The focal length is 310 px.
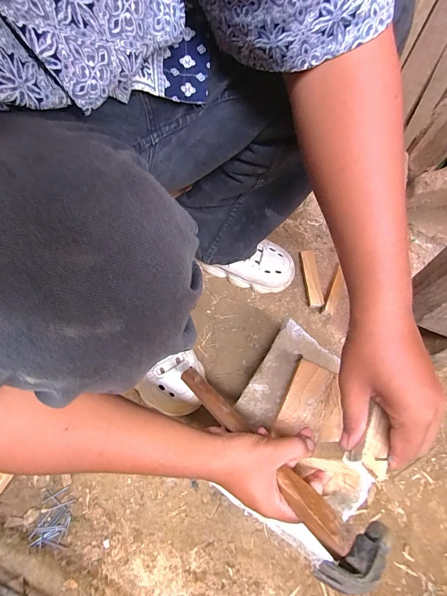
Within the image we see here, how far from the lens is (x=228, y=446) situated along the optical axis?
32.9cm

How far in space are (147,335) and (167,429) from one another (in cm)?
19.8

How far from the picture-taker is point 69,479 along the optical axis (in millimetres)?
482

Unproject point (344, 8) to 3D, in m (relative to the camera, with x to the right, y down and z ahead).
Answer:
(0.081, -0.195, 0.208)

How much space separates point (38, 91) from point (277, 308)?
50.8cm

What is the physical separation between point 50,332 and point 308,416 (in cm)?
39.0

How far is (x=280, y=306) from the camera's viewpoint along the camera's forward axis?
616mm

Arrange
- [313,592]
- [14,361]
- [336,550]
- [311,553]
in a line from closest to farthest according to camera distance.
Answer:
[14,361] < [336,550] < [311,553] < [313,592]

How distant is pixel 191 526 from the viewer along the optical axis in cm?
46.2

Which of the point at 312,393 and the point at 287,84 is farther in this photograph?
the point at 312,393

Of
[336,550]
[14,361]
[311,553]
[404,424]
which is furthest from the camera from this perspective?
[311,553]

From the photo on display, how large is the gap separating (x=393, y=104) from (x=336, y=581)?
15.75 inches

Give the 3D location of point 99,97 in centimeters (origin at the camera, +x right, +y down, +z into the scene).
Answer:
(-8.5, -13.8, 20.7)

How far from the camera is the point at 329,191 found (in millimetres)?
272

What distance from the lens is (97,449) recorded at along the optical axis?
0.267 metres

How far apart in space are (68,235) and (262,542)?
0.526 m

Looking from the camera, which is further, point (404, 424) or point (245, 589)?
point (245, 589)

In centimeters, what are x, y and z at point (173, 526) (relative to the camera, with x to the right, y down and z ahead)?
(-7.5, 33.7, 46.0)

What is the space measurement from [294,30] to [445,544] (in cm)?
67.2

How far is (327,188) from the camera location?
27.2 centimetres

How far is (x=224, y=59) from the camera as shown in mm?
295

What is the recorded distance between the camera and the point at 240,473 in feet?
1.048

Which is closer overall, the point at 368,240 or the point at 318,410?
the point at 368,240
